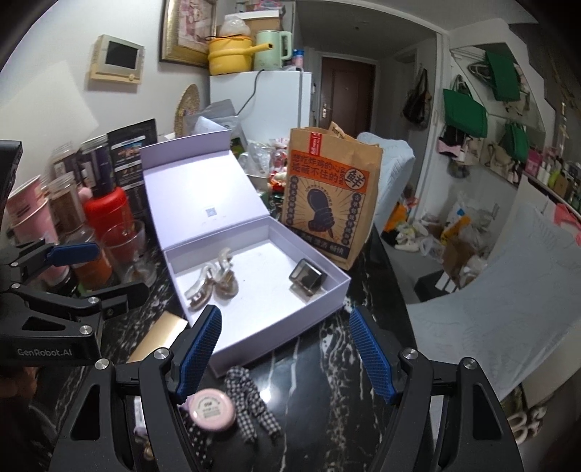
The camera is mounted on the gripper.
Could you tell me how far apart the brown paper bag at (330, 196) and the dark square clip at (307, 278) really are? Measured in 3D, the distance from the brown paper bag at (330, 196) to the dark square clip at (307, 278) is 0.139m.
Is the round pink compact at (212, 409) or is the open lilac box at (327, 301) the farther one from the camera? Comparing the round pink compact at (212, 409) with the open lilac box at (327, 301), the object at greater depth is the open lilac box.
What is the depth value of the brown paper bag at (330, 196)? The z-distance from the camera to the brown paper bag at (330, 196) is 0.357m.
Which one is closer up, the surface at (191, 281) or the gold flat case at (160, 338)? Of the surface at (191, 281) and the gold flat case at (160, 338), the camera is closer to the gold flat case at (160, 338).
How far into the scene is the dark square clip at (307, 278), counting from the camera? The z-distance from the camera to the dark square clip at (307, 278) is 0.338m.
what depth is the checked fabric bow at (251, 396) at The checked fabric bow at (251, 396) is at a depth of 0.203m.
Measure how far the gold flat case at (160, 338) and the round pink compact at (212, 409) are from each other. The vector from the gold flat case at (160, 338) to the round pink compact at (212, 409) has a length of 0.114m.
